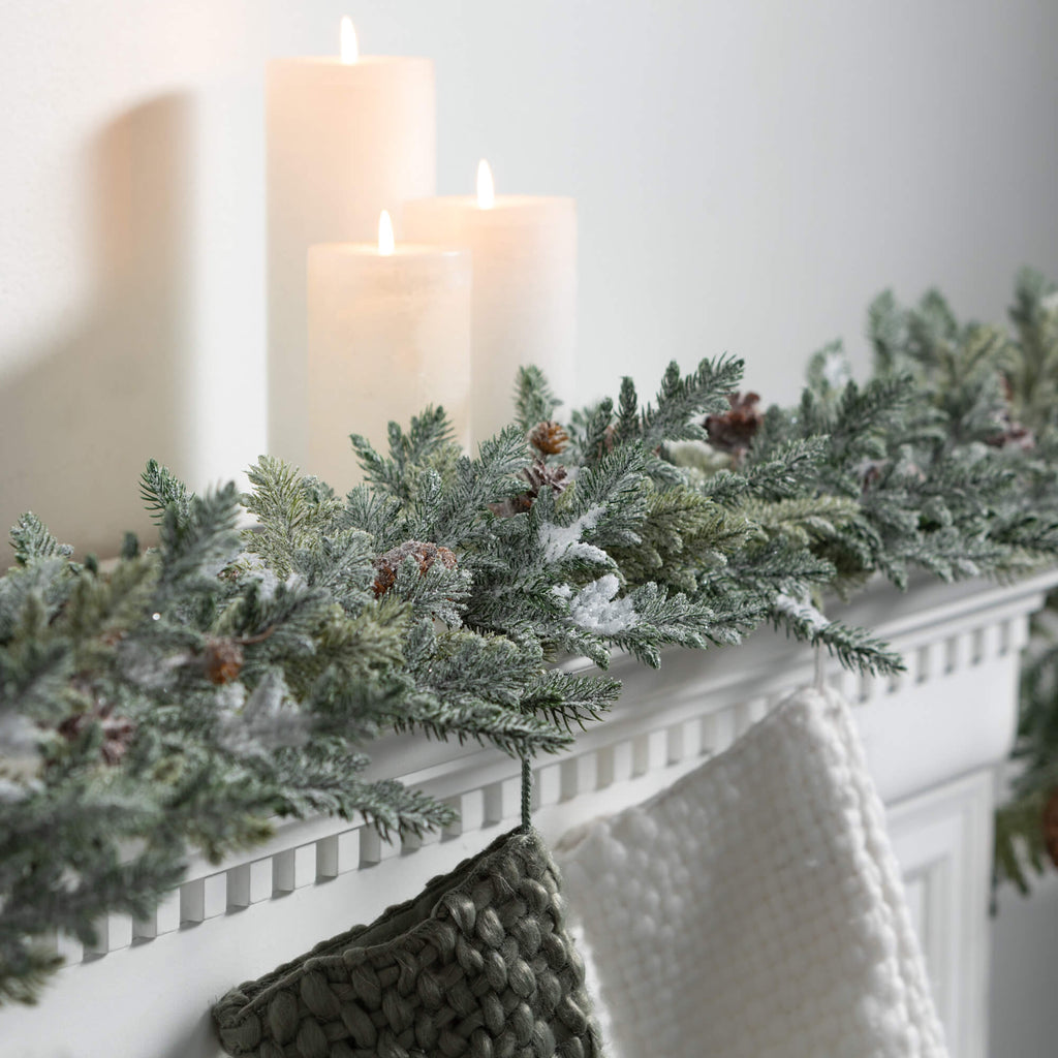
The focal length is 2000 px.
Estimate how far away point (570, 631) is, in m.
0.801
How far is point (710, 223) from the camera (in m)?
1.231
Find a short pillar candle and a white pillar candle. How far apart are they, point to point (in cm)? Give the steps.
Short pillar candle: at (510, 288), depth ≈ 93.7 cm
White pillar candle: at (334, 187), depth ≈ 92.4 cm
Offset in the image plane ≈ 9.3 cm
Depth offset = 93.7 - 92.4 = 1.3 cm
Total distance = sqrt(offset in the image plane^2 + depth offset^2) = sqrt(9.3^2 + 1.3^2) = 9.4 cm
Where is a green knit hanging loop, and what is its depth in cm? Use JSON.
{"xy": [526, 795], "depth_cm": 83.9}
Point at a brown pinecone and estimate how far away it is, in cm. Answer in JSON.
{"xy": [406, 553], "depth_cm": 78.7}
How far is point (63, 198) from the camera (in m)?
0.893
